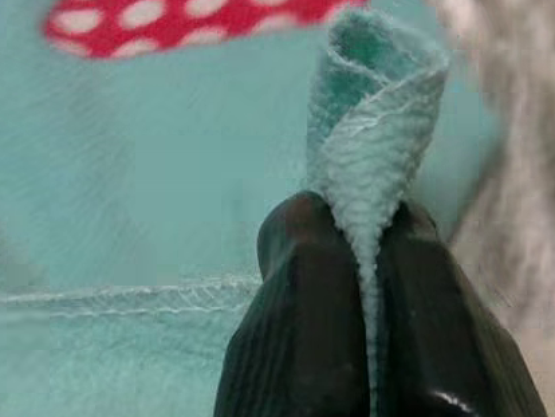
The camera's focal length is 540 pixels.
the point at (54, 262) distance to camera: 124 mm.
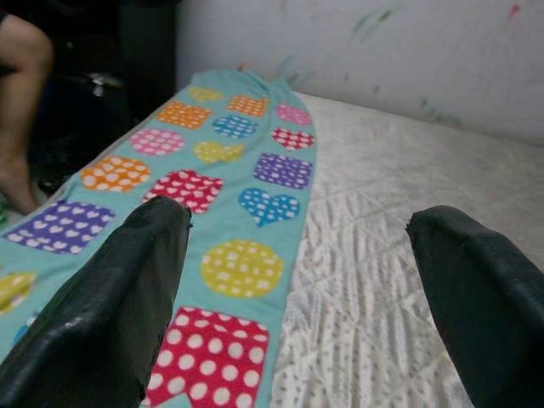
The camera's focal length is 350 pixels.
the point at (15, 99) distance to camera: 949 mm.
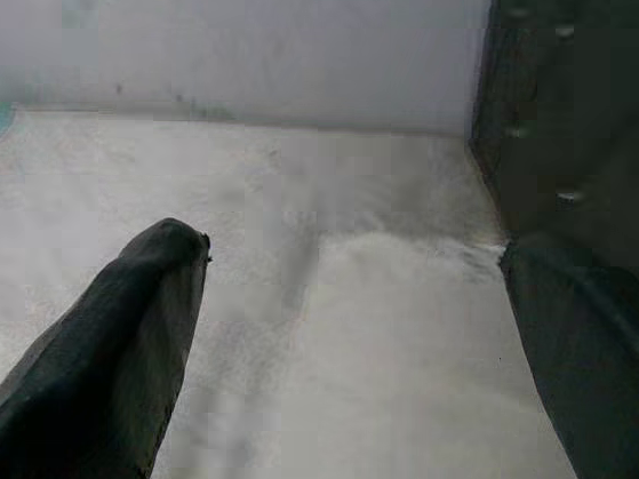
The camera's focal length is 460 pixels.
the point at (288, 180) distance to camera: 1011 mm.
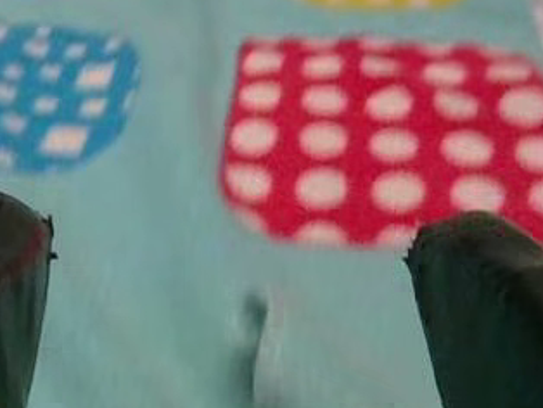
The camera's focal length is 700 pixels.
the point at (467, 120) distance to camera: 307 mm.
